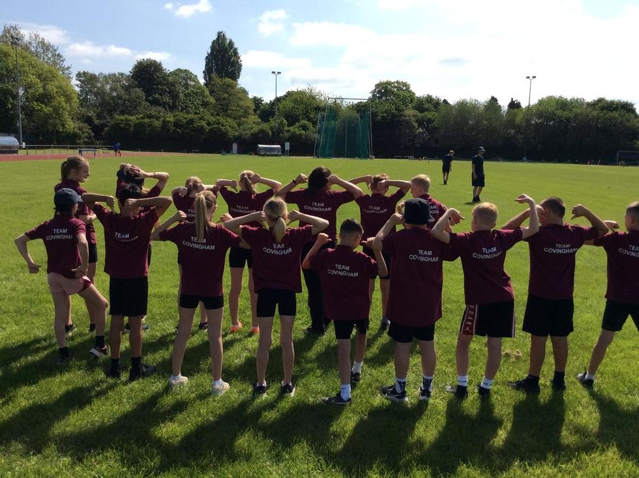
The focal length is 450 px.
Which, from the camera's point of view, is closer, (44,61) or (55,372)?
(55,372)

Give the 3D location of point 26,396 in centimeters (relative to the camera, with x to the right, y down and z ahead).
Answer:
(-282, 151, 429)

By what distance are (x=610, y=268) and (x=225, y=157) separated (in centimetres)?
5307

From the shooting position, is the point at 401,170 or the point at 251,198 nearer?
the point at 251,198

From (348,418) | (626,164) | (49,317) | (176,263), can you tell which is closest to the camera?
(348,418)

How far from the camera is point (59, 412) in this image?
4016 millimetres

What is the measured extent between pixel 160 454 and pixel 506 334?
10.7 feet

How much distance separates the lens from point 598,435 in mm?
3867

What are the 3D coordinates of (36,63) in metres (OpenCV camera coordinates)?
(-44.44, -27.56, 69.88)

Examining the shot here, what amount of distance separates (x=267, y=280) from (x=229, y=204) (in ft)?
6.13

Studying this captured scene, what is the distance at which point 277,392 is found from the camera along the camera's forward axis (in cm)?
447

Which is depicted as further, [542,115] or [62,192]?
[542,115]

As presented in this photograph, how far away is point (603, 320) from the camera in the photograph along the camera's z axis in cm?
462

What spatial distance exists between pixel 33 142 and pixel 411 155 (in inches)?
2380

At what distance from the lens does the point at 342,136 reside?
2576 inches

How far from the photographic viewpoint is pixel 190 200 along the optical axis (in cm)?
565

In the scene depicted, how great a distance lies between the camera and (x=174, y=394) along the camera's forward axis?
173 inches

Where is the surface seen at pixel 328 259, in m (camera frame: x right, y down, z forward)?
(0.08, 0.20, 4.25)

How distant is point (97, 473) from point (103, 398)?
3.54 feet

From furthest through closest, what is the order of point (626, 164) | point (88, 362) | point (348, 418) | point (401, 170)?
point (626, 164), point (401, 170), point (88, 362), point (348, 418)

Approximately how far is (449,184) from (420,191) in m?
20.0

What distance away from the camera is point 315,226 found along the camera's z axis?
4352 millimetres

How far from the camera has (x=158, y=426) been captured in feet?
12.7
